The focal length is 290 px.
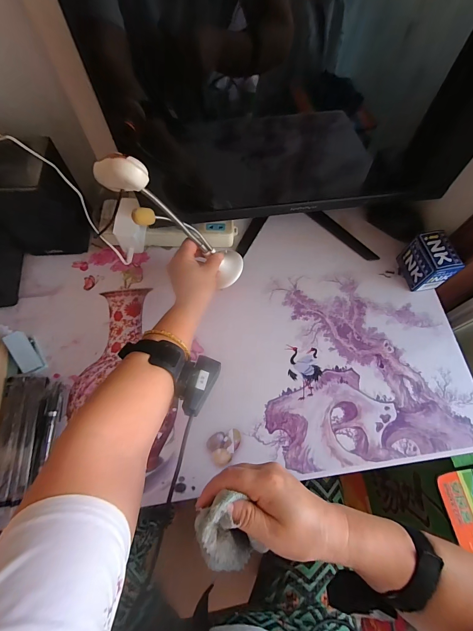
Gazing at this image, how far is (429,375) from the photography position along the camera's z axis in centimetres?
44.3

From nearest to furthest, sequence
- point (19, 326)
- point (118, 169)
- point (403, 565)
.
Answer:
1. point (403, 565)
2. point (118, 169)
3. point (19, 326)

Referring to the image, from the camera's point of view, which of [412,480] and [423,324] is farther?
[412,480]

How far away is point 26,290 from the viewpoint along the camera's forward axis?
49.7 cm

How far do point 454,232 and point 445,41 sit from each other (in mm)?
443

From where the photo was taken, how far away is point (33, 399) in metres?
0.40

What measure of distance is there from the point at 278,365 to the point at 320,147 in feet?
1.67

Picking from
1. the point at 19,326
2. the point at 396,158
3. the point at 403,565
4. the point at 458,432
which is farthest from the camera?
the point at 396,158

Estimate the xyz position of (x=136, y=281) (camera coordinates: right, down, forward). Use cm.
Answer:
(-17.1, -5.7, 51.0)

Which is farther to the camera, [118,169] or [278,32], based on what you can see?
[278,32]

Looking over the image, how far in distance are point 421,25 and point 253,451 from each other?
3.164ft

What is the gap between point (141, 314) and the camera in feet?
1.59

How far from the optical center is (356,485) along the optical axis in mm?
827

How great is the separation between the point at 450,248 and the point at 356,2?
97.0 cm

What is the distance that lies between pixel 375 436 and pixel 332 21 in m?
1.20

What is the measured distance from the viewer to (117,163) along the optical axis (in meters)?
0.31

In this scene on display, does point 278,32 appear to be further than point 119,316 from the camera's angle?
Yes

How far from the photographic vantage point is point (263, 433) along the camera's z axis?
1.349ft

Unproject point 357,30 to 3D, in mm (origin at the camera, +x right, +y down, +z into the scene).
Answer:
(375, -877, 909)

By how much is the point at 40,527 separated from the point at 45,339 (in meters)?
0.34

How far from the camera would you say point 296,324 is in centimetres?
47.9

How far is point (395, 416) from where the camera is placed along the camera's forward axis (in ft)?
1.37

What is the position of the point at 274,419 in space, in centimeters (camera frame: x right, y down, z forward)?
(5.7, 15.4, 41.9)
